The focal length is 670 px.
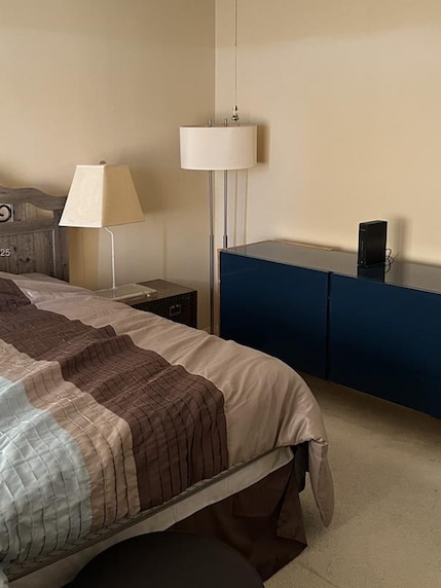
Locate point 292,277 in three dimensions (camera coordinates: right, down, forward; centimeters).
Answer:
(37, -9, 347)

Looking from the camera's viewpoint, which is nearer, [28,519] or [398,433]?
[28,519]

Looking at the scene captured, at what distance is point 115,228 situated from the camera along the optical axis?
13.1 feet

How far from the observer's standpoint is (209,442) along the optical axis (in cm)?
209

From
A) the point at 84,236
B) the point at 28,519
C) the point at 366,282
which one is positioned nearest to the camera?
the point at 28,519

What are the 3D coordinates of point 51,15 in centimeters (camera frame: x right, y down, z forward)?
(-91, -149, 350)

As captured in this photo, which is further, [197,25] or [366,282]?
[197,25]

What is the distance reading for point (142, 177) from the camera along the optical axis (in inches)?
161

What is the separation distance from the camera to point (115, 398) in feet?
7.03

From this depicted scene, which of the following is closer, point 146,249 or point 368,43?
point 368,43

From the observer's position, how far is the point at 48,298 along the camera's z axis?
10.4 feet

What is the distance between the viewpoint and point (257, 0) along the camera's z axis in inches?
157

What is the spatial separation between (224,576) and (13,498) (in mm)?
543

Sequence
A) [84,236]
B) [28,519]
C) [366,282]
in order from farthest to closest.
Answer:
[84,236] → [366,282] → [28,519]

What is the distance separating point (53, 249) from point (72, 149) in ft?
1.94

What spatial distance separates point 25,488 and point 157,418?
464mm

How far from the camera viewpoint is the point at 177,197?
169 inches

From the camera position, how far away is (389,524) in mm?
2608

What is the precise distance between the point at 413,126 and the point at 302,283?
3.22 ft

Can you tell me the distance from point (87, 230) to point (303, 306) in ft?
4.35

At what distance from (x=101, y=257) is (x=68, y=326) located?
1.20 metres

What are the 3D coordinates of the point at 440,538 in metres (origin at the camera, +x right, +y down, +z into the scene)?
(0.81, 0.89, 2.54)

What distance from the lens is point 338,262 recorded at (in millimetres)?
3493
